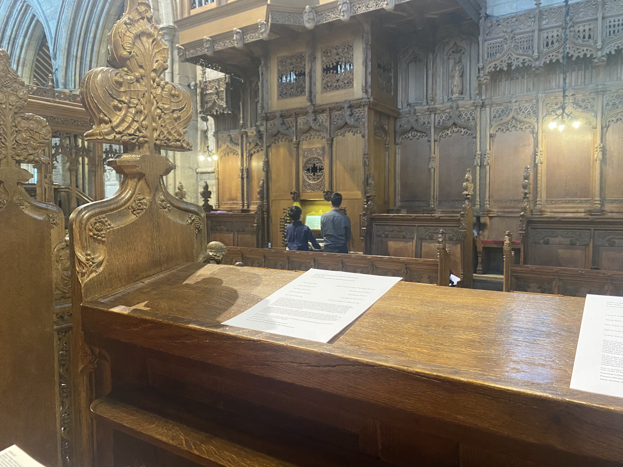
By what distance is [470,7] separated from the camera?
790 cm

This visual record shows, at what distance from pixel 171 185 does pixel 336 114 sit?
564 cm

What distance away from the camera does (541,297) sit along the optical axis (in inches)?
53.8

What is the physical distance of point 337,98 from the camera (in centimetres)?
882

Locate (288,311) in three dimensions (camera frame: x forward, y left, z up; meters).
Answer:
(1.36, 0.08, -0.26)

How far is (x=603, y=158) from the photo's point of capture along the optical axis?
298 inches

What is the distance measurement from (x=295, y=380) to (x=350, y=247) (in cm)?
740

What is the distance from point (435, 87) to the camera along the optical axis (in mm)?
9047

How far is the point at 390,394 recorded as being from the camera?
3.13 feet

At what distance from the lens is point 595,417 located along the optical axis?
29.5 inches

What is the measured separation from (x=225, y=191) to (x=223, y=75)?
11.7ft

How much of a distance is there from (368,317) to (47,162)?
1.92 meters

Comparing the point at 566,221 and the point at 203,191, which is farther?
the point at 203,191

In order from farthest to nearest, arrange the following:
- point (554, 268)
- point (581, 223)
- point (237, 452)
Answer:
1. point (581, 223)
2. point (554, 268)
3. point (237, 452)

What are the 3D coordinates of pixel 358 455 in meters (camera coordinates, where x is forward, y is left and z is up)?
(1.25, -0.15, -0.68)

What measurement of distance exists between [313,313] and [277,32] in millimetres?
8731

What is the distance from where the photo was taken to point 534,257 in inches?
250

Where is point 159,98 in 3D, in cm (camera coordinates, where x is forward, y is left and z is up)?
(184, 68, 61)

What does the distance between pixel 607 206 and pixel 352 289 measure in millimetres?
8135

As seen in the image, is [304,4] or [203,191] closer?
[304,4]

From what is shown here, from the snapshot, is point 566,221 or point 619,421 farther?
point 566,221

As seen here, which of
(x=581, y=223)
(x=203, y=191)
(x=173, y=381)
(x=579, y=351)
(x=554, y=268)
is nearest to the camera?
(x=579, y=351)

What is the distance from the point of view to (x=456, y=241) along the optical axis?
21.7ft
